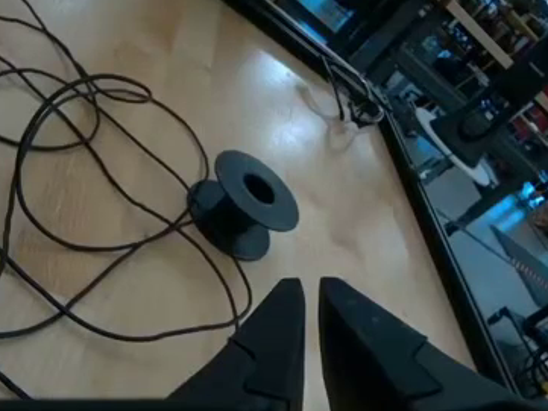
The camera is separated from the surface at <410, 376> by 6.3 cm.
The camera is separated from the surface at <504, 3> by 287.5 cm.
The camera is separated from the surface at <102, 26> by 38.6 cm.
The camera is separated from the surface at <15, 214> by 22.1 cm.
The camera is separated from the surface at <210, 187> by 33.4 cm.
